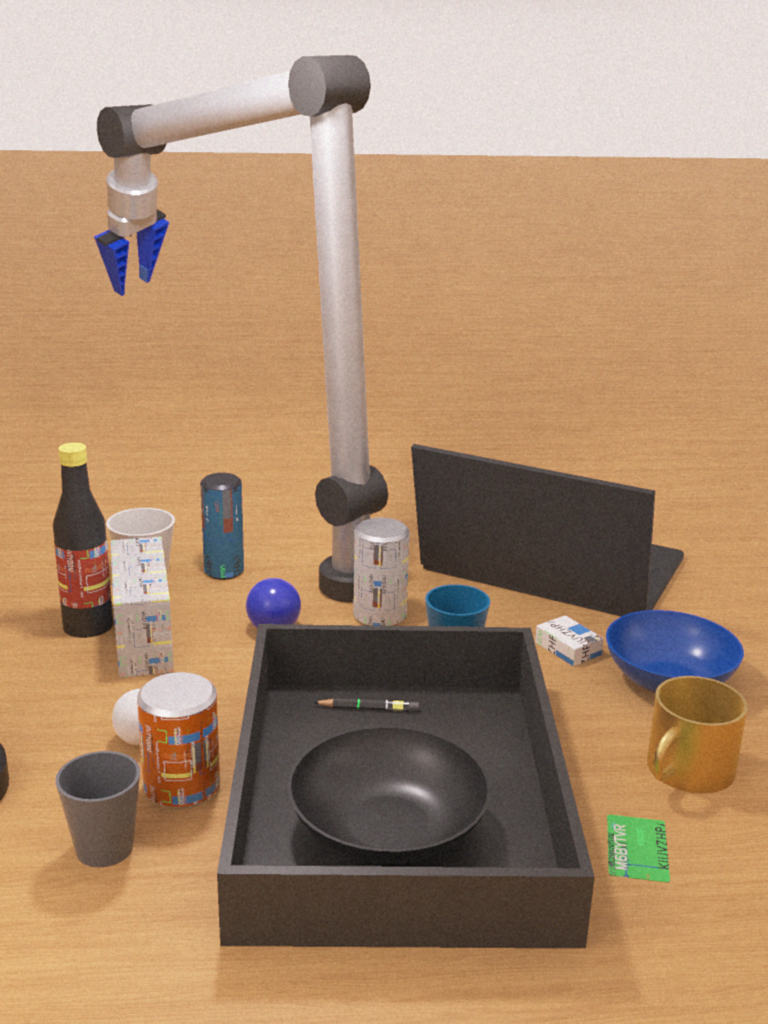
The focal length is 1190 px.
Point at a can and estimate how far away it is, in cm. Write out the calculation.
Location: (222, 525)
Opposite edges: (220, 472), (224, 579)
Size in the image = sqrt((224 - 220)^2 + (579 - 472)^2) = 107 px
Physical size: about 14.1 cm
Distance = focal length * physical size / size in the image = 1190 * 14.1 / 107 = 156.8 cm
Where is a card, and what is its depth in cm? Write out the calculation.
Location: (637, 848)
Opposite edges: (608, 848), (666, 848)
Size in the image = 666 - 608 = 58 px
Physical size: about 5.4 cm
Distance = focal length * physical size / size in the image = 1190 * 5.4 / 58 = 110.8 cm
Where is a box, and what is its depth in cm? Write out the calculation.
Location: (141, 607)
Opposite edges: (114, 609), (169, 604)
Size in the image = sqrt((169 - 114)^2 + (609 - 604)^2) = 55 px
Physical size: about 5.9 cm
Distance = focal length * physical size / size in the image = 1190 * 5.9 / 55 = 127.7 cm
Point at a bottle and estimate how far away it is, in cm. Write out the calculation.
Location: (81, 550)
Opposite edges: (71, 443), (89, 637)
Size in the image = sqrt((89 - 71)^2 + (637 - 443)^2) = 195 px
Physical size: about 23.6 cm
Distance = focal length * physical size / size in the image = 1190 * 23.6 / 195 = 144.0 cm
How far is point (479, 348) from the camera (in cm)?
258.0
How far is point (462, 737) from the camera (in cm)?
124.3
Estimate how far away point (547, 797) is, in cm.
112.4
